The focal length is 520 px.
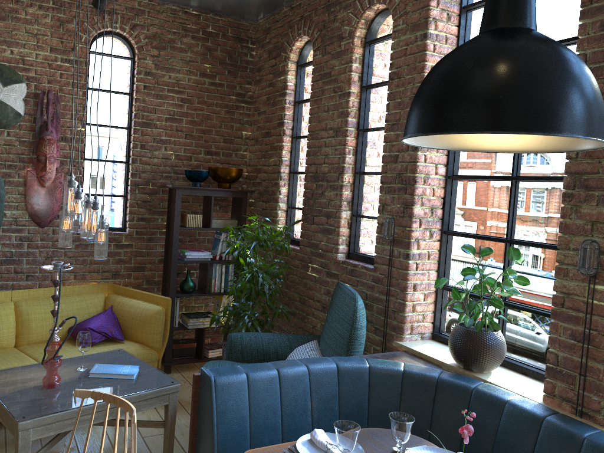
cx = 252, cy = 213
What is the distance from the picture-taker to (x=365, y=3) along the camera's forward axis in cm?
358

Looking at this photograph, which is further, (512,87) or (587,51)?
(587,51)

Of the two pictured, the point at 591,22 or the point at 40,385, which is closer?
the point at 591,22

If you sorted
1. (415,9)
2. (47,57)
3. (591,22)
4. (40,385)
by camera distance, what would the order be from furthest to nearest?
(47,57) → (415,9) → (40,385) → (591,22)

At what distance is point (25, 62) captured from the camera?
13.9 ft

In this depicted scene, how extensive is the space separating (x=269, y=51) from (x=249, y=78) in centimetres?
39

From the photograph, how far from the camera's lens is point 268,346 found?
3589 millimetres

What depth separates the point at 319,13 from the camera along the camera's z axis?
409 centimetres

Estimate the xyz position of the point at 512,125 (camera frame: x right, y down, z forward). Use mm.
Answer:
(611, -207, 1224)

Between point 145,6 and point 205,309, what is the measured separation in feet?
9.40

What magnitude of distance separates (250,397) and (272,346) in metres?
1.17

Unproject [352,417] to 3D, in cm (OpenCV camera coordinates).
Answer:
(51, 103, 262)

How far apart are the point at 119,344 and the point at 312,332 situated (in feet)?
4.99

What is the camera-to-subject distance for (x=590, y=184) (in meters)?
2.19

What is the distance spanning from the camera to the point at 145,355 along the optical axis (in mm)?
4078

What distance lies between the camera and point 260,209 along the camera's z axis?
487 centimetres

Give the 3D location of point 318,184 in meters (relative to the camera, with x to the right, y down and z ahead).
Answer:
(0.51, -0.22, 4.02)

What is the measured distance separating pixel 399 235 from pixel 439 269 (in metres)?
0.34

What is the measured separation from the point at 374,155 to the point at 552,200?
50.0 inches

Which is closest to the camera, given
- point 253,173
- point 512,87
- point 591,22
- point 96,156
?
point 512,87

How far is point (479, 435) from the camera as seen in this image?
238 cm

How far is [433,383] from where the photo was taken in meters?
2.58

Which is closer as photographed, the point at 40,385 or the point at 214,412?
the point at 214,412
